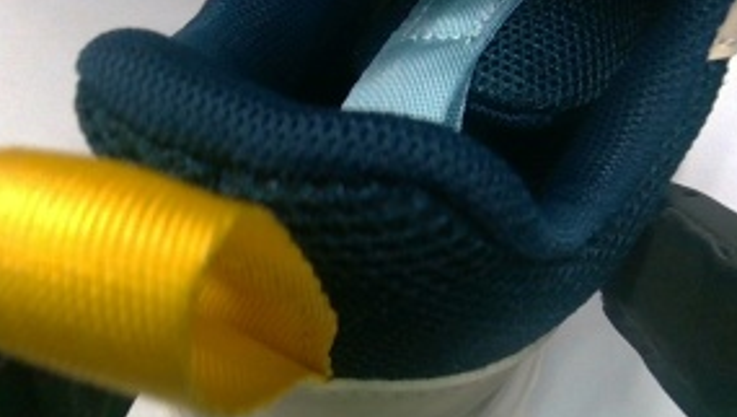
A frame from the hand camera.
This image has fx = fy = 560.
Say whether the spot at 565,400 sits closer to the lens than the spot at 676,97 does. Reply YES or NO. NO
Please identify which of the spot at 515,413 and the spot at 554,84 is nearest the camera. spot at 554,84
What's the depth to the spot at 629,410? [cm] 13.4
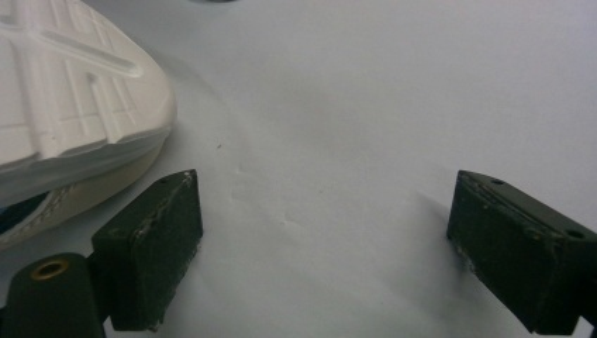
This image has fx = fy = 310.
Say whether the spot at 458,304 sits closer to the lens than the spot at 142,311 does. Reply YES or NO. NO
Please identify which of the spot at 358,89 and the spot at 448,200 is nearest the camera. spot at 448,200
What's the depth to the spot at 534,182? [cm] 11.2
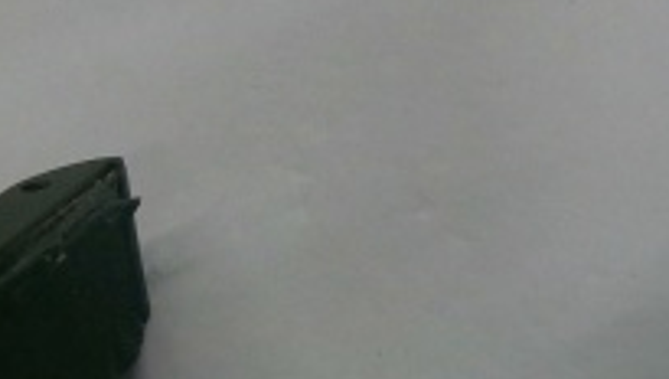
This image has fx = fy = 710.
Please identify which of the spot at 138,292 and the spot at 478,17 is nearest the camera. spot at 138,292
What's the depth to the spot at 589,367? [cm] 9.2
